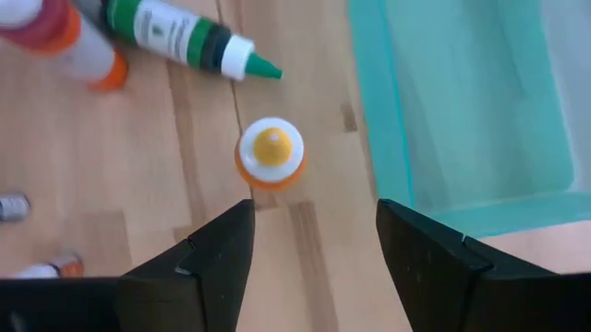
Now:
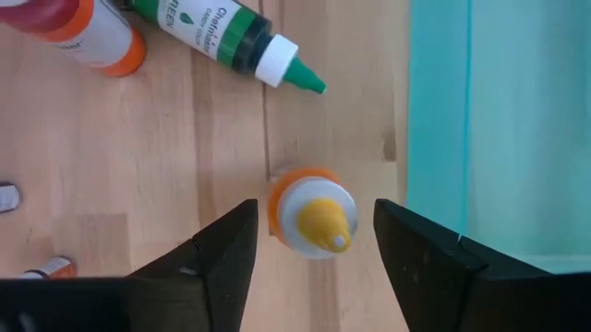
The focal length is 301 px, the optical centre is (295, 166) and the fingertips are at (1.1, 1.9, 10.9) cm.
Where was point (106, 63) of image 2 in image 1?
[95, 78]
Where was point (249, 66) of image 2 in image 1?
[215, 65]
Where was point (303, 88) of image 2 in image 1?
[265, 77]
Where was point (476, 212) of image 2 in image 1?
[439, 168]
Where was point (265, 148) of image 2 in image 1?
[240, 135]
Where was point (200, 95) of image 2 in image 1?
[179, 99]
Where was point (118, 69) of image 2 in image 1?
[105, 84]
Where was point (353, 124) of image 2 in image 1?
[314, 103]
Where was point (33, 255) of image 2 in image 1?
[44, 253]
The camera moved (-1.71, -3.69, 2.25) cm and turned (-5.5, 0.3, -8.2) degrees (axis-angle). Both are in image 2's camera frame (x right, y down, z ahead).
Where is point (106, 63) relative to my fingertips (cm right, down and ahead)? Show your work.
Same point in image 1: (95, 78)
Lens distortion: small
Corrected for the turn = (95, 78) rotated by (5.5, -0.3, 8.2) degrees = (102, 16)
Shift in y = 16 - 63 = -47 px
Pixels from centre = 16 - 166 = -150 px
Depth = (focal length * move down - pixels from centre * move ahead) / shift = (301 * (-3.69) - (-150) * 2.25) / (-47) = (-1110.69 - (-337.5)) / (-47) = -773.19 / (-47) = 16.5 cm
Right of the camera = (x - centre x) * depth / focal length = (106 - 295) * 16.5 / 301 = -10.4 cm
Down from the camera = (y - centre y) * depth / focal length = (63 - 166) * 16.5 / 301 = -5.6 cm
Offset = (right, down, depth) - fingertips = (-10.4, -5.6, 16.5) - (1.1, 1.9, 10.9) = (-11.5, -7.5, 5.6) cm
Between the fingers? no
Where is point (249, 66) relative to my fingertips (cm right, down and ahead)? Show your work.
Same point in image 1: (215, 65)
Lens distortion: small
Corrected for the turn = (215, 65) rotated by (5.5, -0.3, 8.2) degrees = (228, 20)
Shift in y = 20 - 66 = -46 px
Pixels from centre = 20 - 166 = -146 px
Depth = (focal length * move down - pixels from centre * move ahead) / shift = (301 * (-3.69) - (-146) * 2.25) / (-46) = (-1110.69 - (-328.5)) / (-46) = -782.19 / (-46) = 17.0 cm
Right of the camera = (x - centre x) * depth / focal length = (249 - 295) * 17.0 / 301 = -2.6 cm
Down from the camera = (y - centre y) * depth / focal length = (66 - 166) * 17.0 / 301 = -5.6 cm
Offset = (right, down, depth) - fingertips = (-2.6, -5.6, 17.0) - (1.1, 1.9, 10.9) = (-3.7, -7.5, 6.1) cm
Between the fingers? no
